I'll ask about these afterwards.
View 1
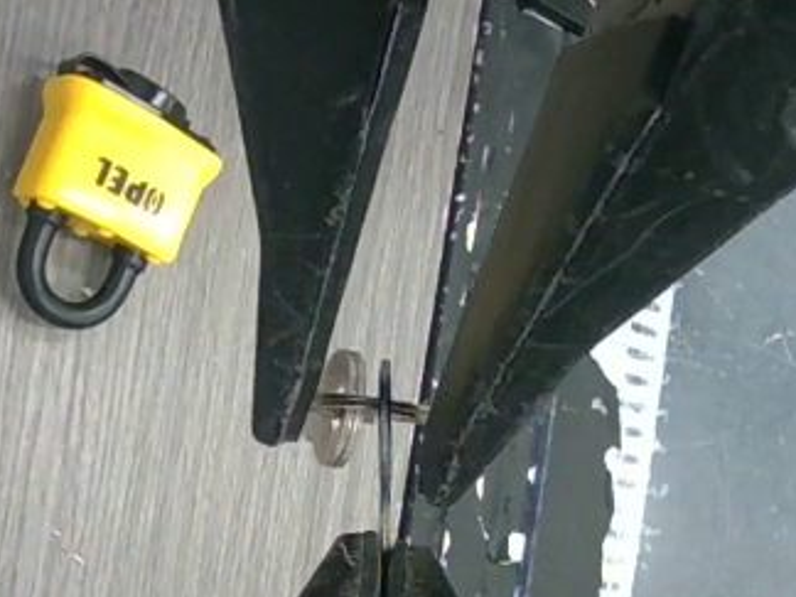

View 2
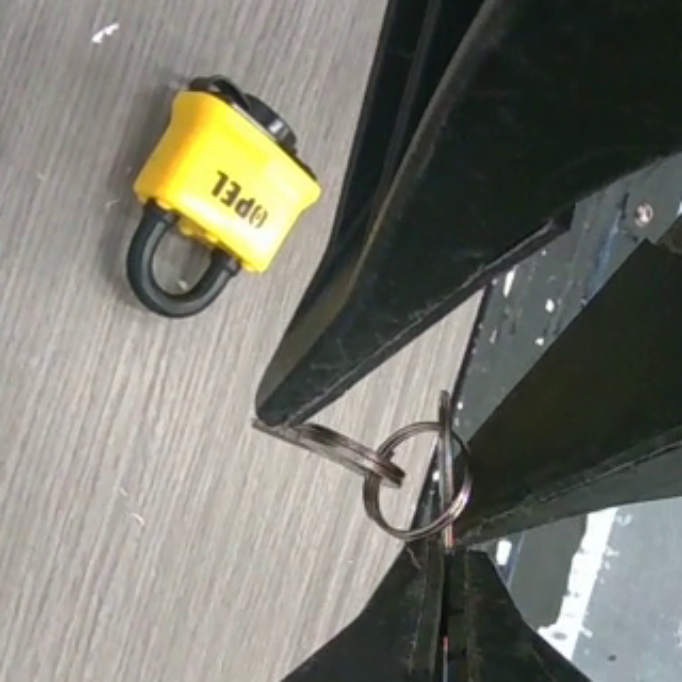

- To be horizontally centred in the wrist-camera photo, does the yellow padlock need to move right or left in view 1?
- right
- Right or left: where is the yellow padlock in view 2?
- left
